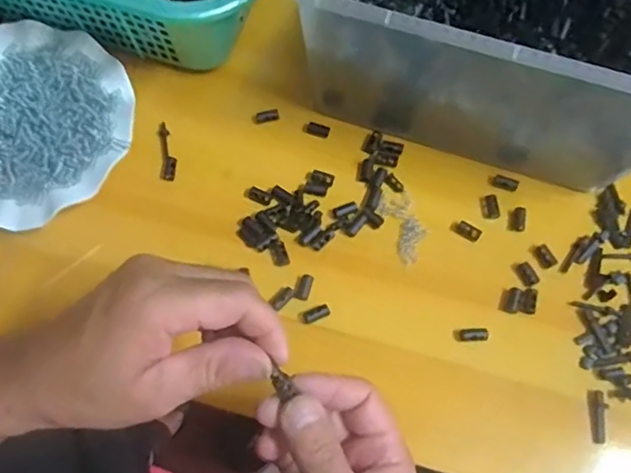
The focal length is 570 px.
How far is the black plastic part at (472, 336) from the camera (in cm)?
41.2
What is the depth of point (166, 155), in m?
0.462
